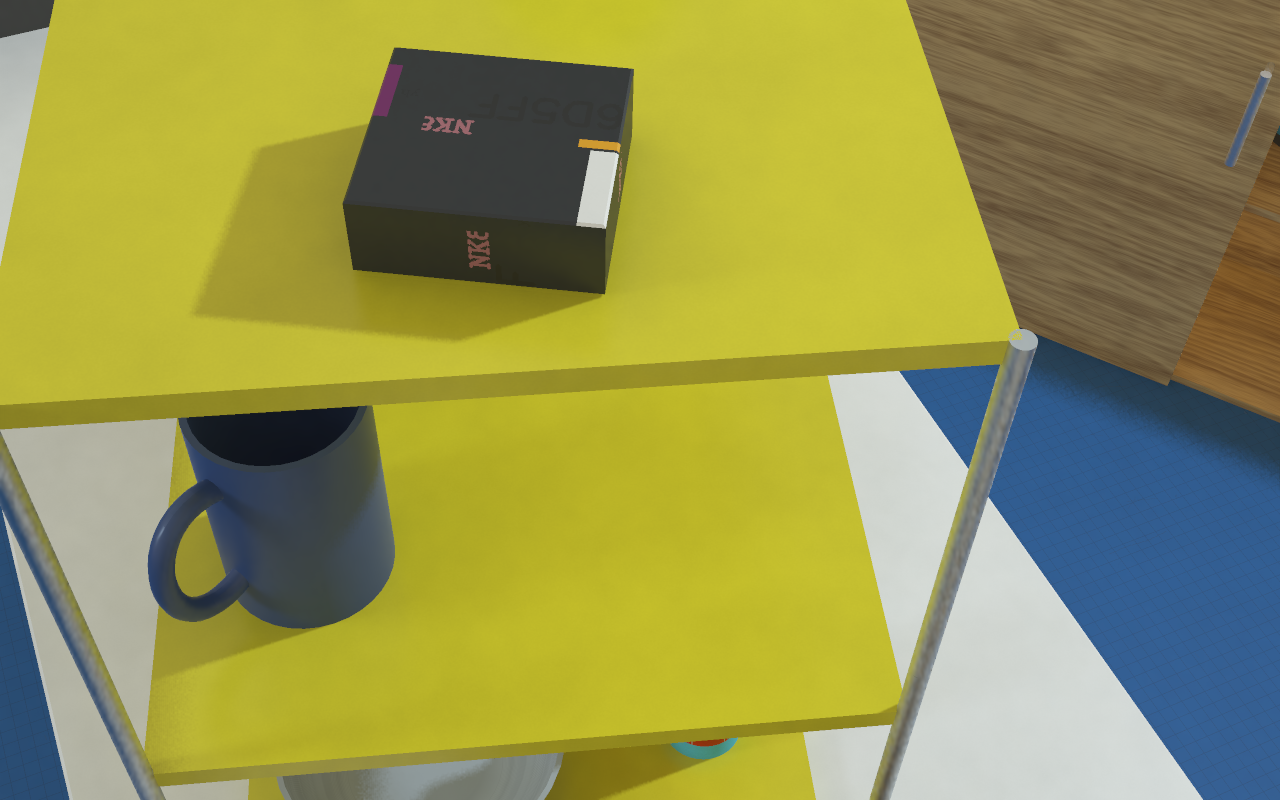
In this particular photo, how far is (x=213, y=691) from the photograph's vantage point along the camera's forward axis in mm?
649

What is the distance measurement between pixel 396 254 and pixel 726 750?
0.482 m

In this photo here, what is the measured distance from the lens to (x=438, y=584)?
2.246 ft

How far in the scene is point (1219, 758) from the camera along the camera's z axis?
1594 millimetres

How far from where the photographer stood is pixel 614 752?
884mm

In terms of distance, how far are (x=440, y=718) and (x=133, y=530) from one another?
1.354 ft

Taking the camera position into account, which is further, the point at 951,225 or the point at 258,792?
the point at 258,792

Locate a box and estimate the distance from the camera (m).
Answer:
[492,171], 0.477 m

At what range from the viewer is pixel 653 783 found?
873 millimetres

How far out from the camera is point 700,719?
0.647 meters

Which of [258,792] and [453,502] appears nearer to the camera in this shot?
[453,502]

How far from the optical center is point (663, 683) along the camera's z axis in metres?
0.657

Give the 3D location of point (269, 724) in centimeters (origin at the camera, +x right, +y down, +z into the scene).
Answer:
(-14.7, 12.9, 64.0)

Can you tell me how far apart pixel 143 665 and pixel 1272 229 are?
1530 millimetres

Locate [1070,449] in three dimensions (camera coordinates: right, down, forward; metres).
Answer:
(0.492, 0.057, 1.839)

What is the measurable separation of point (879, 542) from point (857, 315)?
0.528m

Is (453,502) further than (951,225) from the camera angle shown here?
Yes

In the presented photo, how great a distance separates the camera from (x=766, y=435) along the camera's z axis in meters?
0.741
